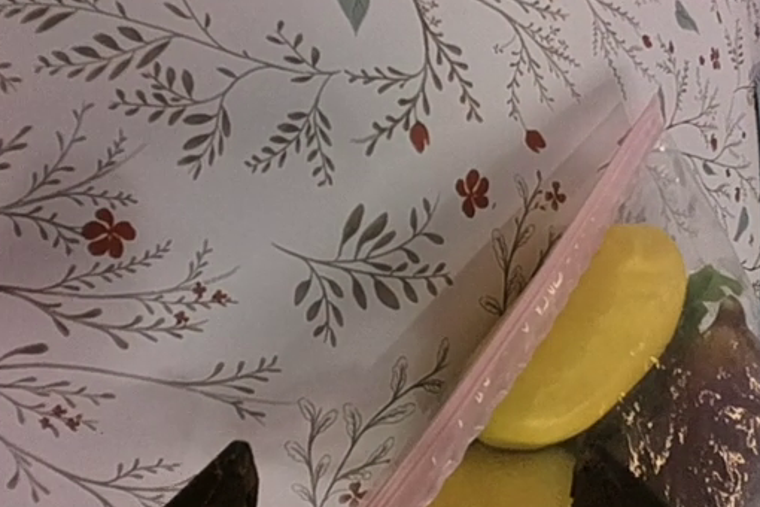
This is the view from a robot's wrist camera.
> Should the TCP slide left or right to align with the yellow toy fruit at pixel (616, 325)?
Right.
> Forward distance along the approach axis, fingertips to the yellow toy fruit at pixel (616, 325)? Give it in centimetres. A rough figure will do.
7 cm.
